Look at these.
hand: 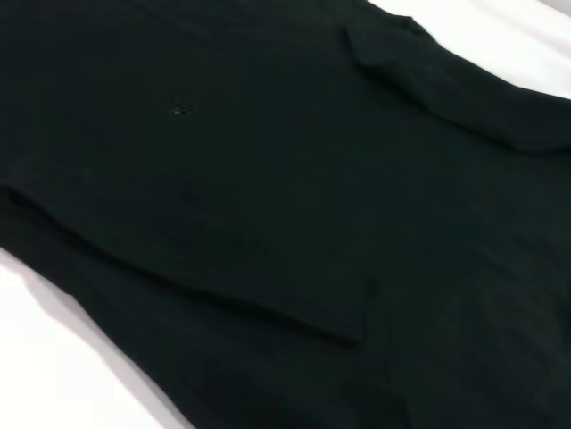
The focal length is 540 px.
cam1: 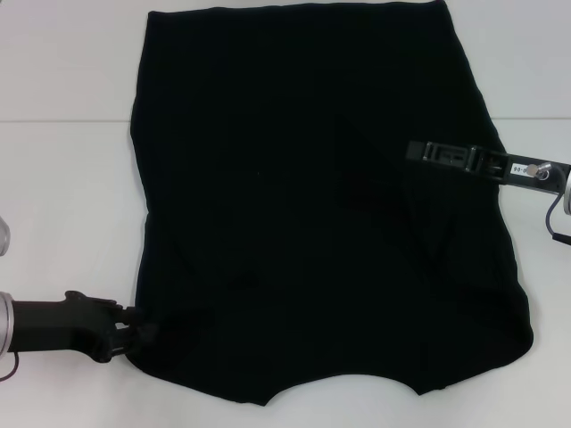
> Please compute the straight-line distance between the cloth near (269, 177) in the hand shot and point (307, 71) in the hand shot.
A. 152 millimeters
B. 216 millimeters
A.
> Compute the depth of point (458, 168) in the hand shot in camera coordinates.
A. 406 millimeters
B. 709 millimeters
A.
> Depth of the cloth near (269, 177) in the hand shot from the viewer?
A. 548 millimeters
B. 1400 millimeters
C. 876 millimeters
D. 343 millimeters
D.
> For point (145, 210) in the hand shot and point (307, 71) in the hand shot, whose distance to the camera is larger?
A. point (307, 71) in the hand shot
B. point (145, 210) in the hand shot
A.
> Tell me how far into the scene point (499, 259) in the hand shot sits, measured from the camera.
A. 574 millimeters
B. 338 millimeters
B.
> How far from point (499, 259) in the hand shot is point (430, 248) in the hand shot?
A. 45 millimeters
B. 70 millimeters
A.
